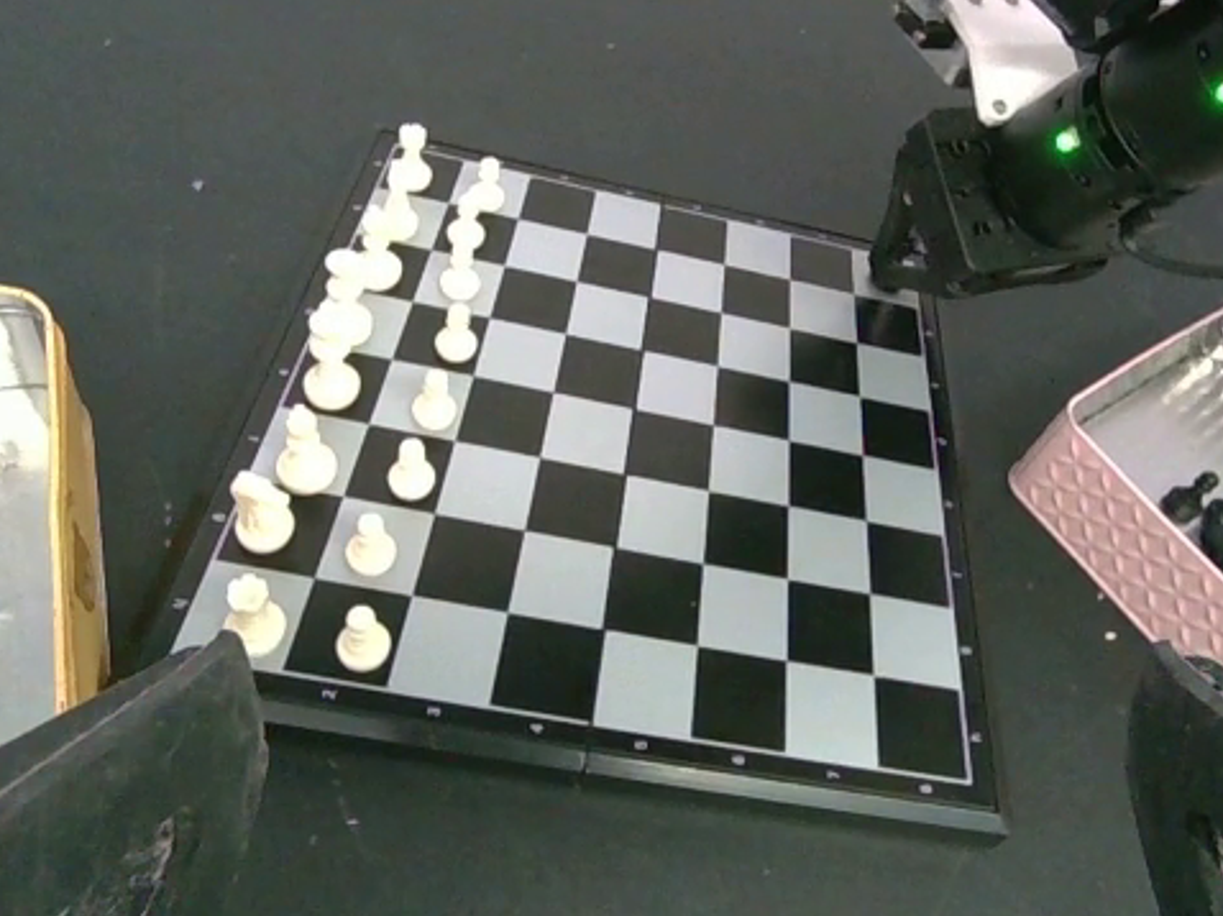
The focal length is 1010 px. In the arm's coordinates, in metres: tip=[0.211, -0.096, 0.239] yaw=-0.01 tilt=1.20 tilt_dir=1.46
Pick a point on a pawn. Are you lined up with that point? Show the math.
Pawn: at (362, 646)
Spot straight below the gripper: below the picture
Error right in the picture ≈ -0.055 m
Error up in the picture ≈ 0.101 m
Picture right, in the arm's axes = (cos(yaw), sin(yaw)) = (cos(-0.01), sin(-0.01)) = (1.000, -0.010)
Picture up, in the arm's axes = (-sin(yaw), cos(yaw)) = (0.010, 1.000)
Move = error right · picture right + error up · picture up = -0.055 · (1.000, -0.010) + 0.101 · (0.010, 1.000) = (-0.054, 0.102) m
Target = tip + move = (0.211, -0.096) + (-0.054, 0.102) = (0.157, 0.006) m
Distance to move = √((-0.054)² + 0.102²) = 0.115 m
Lined up (within 0.02 m)? 0.115 ≥ 0.02, so no
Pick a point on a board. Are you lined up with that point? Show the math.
Board: at (679, 569)
Spot straight below the gripper: below the picture
Error right in the picture ≈ 0.045 m
Error up in the picture ≈ 0.145 m
Picture right, in the arm's axes = (cos(yaw), sin(yaw)) = (cos(-0.01), sin(-0.01)) = (1.000, -0.010)
Picture up, in the arm's axes = (-sin(yaw), cos(yaw)) = (0.010, 1.000)
Move = error right · picture right + error up · picture up = 0.045 · (1.000, -0.010) + 0.145 · (0.010, 1.000) = (0.046, 0.145) m
Target = tip + move = (0.211, -0.096) + (0.046, 0.145) = (0.257, 0.049) m
Distance to move = √(0.046² + 0.145²) = 0.152 m
Lined up (within 0.02 m)? 0.152 ≥ 0.02, so no
